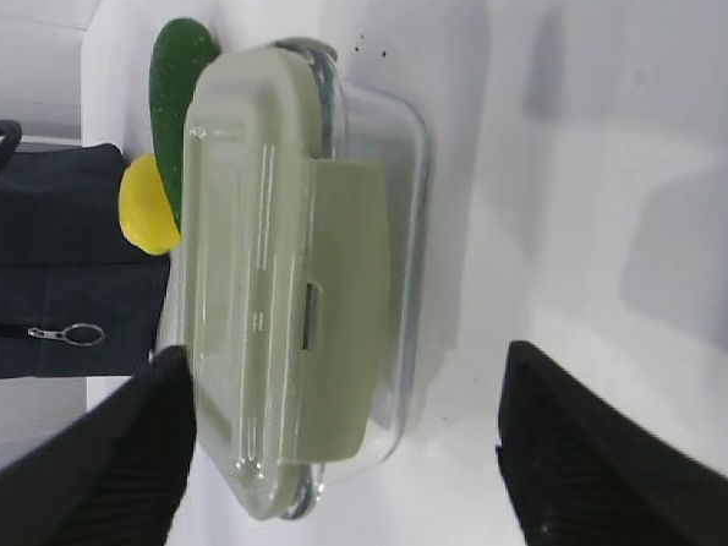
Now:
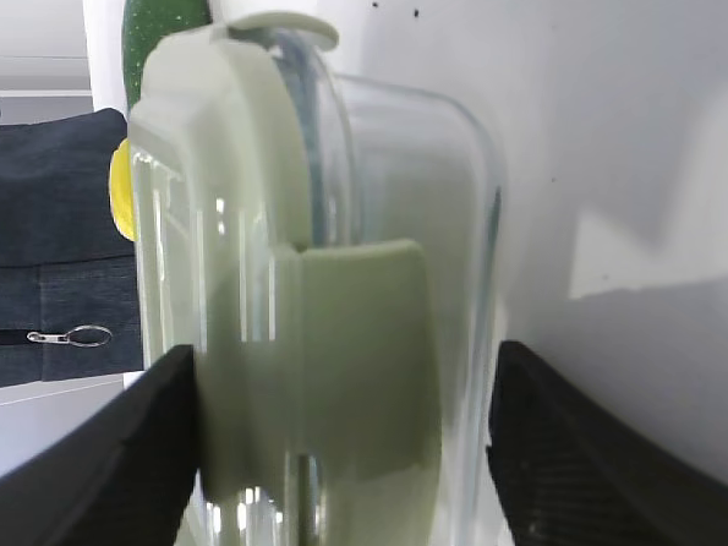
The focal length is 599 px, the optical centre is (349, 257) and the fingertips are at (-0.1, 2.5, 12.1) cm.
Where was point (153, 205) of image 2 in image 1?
[201, 171]
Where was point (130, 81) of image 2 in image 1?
[154, 108]
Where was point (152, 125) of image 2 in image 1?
[212, 109]
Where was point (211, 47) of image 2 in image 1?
[268, 51]
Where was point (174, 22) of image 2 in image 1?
[191, 65]
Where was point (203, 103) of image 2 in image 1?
[262, 84]
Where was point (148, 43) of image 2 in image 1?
[172, 78]
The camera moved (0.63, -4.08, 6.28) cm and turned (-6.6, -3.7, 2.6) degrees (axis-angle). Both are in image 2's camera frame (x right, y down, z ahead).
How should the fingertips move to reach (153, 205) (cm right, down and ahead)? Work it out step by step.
Match in image 1: (201, 171)
Lens distortion: small
With the camera's turn undone = (201, 171) rotated by (6.6, 3.7, -2.6) degrees = (233, 107)
Disparity in y = 107 - 205 = -98 px
Pixels from centre = 107 - 257 = -150 px
Depth = (focal length * move down - pixels from centre * move ahead) / disparity = (599 * (-4.08) - (-150) * 6.28) / (-98) = (-2443.92 - (-942)) / (-98) = -1501.92 / (-98) = 15.3 cm
Right of the camera = (x - centre x) * depth / focal length = (153 - 349) * 15.3 / 599 = -5.0 cm
Down from the camera = (y - centre y) * depth / focal length = (205 - 257) * 15.3 / 599 = -1.3 cm
From the fingertips = (right, down, depth) - fingertips = (-5.0, -1.3, 15.3) - (-0.1, 2.5, 12.1) = (-4.9, -3.8, 3.2) cm
Between the fingers? no
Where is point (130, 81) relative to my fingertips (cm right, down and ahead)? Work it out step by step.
Match in image 1: (154, 108)
Lens distortion: small
With the camera's turn undone = (154, 108) rotated by (6.6, 3.7, -2.6) degrees = (182, 44)
Disparity in x = 182 - 130 = 52 px
Pixels from centre = 182 - 349 = -167 px
Depth = (focal length * move right - pixels from centre * move ahead) / disparity = (599 * 0.63 - (-167) * 6.28) / 52 = (377.37 - (-1048.76)) / 52 = 1426.13 / 52 = 27.4 cm
Right of the camera = (x - centre x) * depth / focal length = (130 - 349) * 27.4 / 599 = -10.0 cm
Down from the camera = (y - centre y) * depth / focal length = (81 - 257) * 27.4 / 599 = -8.1 cm
From the fingertips = (right, down, depth) - fingertips = (-10.0, -8.1, 27.4) - (-0.1, 2.5, 12.1) = (-9.9, -10.6, 15.3) cm
Between the fingers? no
